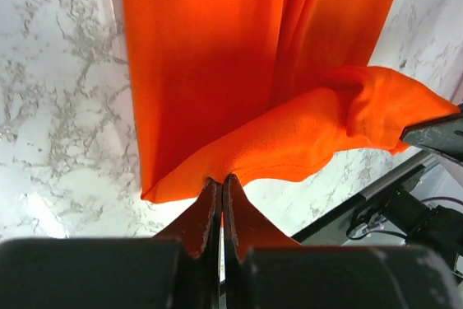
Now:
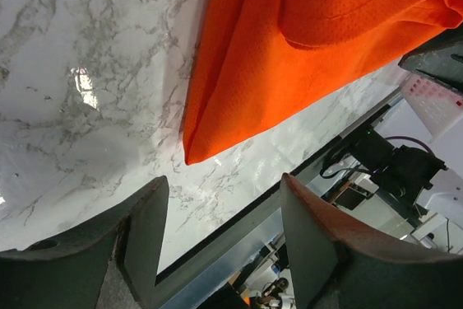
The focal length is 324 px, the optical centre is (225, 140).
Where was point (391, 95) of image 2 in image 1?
[421, 155]
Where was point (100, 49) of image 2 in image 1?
[67, 123]
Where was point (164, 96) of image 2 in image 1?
[120, 150]
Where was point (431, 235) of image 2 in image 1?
out of view
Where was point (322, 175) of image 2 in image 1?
[349, 236]
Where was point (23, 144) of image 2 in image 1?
[28, 175]
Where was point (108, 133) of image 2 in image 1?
[84, 173]
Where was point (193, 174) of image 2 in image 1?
[171, 214]
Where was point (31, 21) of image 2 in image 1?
[26, 111]
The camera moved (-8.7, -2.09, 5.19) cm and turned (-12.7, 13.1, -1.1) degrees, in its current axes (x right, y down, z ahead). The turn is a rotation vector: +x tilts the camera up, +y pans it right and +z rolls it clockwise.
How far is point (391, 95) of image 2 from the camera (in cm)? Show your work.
In image 1: (421, 155)
Lens distortion: small
With the camera's turn undone = (421, 155) rotated by (12.7, -13.1, 1.1) degrees = (333, 87)
Shift in x = 333 - 391 = -58 px
Pixels from centre = 333 - 225 = 108 px
Depth = (focal length * move right - pixels from centre * move ahead) / shift = (324 * (-8.7) - 108 * 5.19) / (-58) = (-2818.8 - 560.52) / (-58) = -3379.32 / (-58) = 58.3 cm
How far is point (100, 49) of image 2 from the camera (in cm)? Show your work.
In image 1: (67, 123)
Lens distortion: small
With the camera's turn undone = (67, 123) rotated by (12.7, -13.1, 1.1) degrees = (-47, 35)
Shift in x = -47 - 100 = -147 px
Pixels from centre = -47 - 225 = -272 px
Depth = (focal length * move right - pixels from centre * move ahead) / shift = (324 * (-8.7) - (-272) * 5.19) / (-147) = (-2818.8 - (-1411.68)) / (-147) = -1407.12 / (-147) = 9.6 cm
